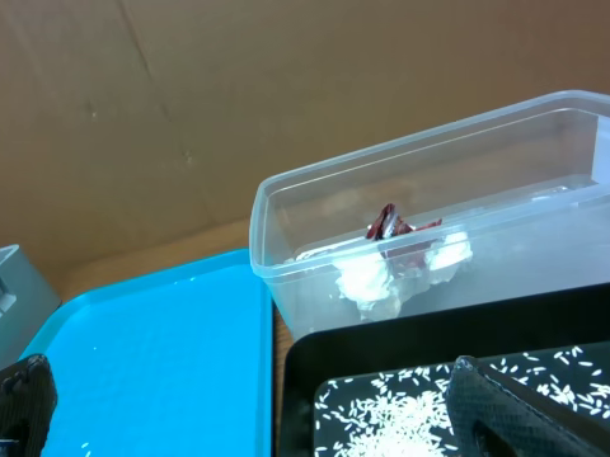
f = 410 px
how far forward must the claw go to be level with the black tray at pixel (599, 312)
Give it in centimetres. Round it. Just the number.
15

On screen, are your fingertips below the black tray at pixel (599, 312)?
yes

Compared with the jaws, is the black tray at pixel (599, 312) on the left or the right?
right

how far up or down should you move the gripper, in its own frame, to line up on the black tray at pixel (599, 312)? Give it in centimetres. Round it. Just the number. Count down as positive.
9

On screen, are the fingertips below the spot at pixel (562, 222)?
yes

